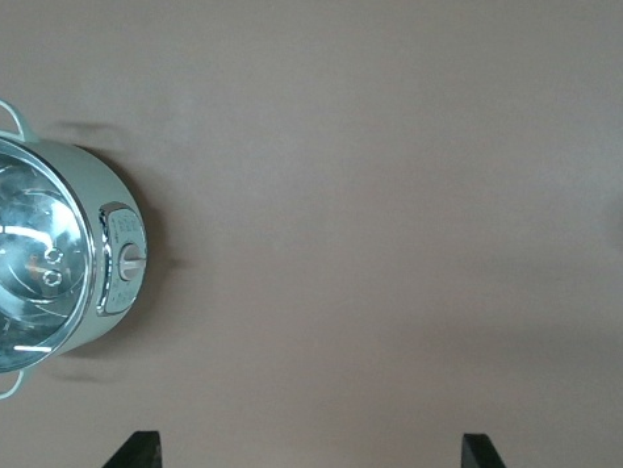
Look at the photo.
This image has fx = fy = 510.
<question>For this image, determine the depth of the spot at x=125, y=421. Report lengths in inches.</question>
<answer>approx. 26.0 in</answer>
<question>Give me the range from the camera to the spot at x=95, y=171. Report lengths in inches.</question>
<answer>approx. 22.6 in</answer>
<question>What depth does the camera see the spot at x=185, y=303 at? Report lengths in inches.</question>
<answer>approx. 25.2 in</answer>
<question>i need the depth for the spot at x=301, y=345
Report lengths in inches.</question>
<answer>approx. 24.7 in</answer>
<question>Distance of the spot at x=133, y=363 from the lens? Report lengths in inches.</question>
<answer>approx. 25.8 in</answer>
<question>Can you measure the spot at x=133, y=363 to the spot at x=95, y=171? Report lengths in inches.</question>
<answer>approx. 9.7 in</answer>
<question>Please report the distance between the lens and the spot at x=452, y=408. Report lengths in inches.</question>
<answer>approx. 24.0 in</answer>
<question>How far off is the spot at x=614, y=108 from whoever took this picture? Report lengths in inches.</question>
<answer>approx. 22.4 in</answer>
